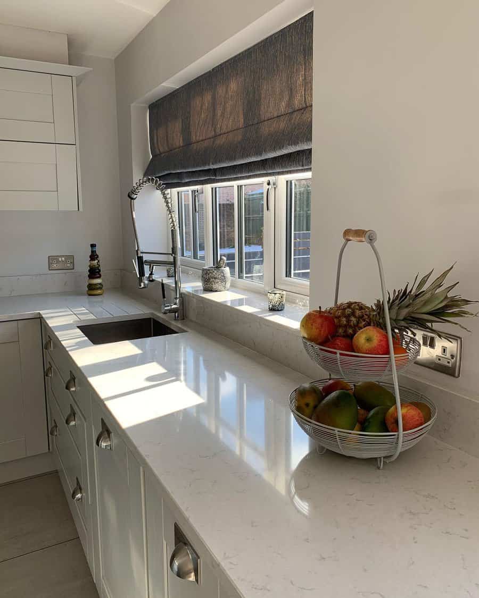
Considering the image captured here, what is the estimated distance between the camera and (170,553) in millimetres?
1059

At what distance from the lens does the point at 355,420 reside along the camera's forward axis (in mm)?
1004

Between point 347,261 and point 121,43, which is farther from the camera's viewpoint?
point 121,43

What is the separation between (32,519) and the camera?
7.76 feet

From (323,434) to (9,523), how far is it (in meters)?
1.97

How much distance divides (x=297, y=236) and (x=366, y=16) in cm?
102

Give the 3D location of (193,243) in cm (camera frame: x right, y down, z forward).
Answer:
(-28, -34, 311)

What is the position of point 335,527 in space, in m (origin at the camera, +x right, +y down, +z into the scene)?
(0.16, 0.39, 0.86)

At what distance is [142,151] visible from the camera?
10.2 ft

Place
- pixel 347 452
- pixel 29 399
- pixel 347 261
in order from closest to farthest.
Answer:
pixel 347 452 → pixel 347 261 → pixel 29 399

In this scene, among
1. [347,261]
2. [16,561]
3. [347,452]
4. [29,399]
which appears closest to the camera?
[347,452]

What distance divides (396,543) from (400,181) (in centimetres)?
81

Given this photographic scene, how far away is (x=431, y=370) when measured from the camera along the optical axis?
120cm

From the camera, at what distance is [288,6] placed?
5.30 ft

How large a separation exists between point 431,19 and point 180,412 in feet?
3.66

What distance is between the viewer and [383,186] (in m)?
1.27

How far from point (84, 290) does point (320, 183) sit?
86.0 inches

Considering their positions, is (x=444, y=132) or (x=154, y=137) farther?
(x=154, y=137)

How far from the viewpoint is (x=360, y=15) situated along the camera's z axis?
4.24ft

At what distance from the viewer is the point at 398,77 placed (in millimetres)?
1205

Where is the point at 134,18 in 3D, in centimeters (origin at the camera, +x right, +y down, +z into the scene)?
(-54, -144, 258)

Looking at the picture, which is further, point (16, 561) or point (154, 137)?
point (154, 137)

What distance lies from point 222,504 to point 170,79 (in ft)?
7.03
